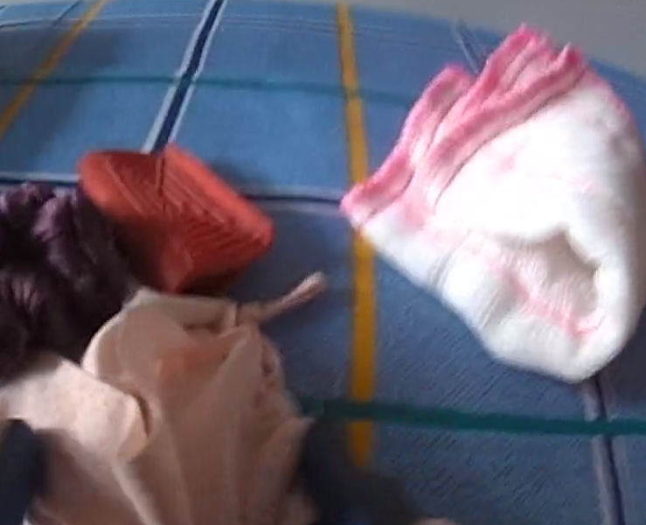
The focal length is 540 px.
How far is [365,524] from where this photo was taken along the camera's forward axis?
0.267 feet

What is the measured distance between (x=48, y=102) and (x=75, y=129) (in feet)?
0.10

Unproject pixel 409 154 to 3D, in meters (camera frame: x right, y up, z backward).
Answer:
(0.032, 0.037, -0.185)

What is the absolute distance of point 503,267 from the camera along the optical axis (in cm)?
15.2

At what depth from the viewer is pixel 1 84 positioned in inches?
9.01

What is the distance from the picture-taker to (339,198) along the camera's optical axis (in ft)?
0.62

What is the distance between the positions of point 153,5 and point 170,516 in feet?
1.02

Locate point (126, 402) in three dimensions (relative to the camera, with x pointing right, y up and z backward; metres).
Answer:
(-0.037, -0.027, -0.096)

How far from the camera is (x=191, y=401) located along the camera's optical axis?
101 millimetres

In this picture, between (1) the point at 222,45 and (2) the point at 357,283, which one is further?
(1) the point at 222,45

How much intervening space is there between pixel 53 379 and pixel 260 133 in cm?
13.7

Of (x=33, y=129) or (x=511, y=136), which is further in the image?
(x=33, y=129)

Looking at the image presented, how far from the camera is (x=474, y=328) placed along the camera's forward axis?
158mm

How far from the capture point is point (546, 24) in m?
0.33

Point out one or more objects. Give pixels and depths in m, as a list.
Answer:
- purple scrunchie (17, 283): 0.114 m
- pale pink drawstring pouch (183, 396): 0.101 m
- blue checked bedsheet (510, 476): 0.128 m
- red ribbed pouch (183, 213): 0.153 m

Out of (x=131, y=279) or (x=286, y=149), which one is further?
(x=286, y=149)

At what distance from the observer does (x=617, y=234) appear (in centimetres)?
13.0

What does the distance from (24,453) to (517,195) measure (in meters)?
0.14
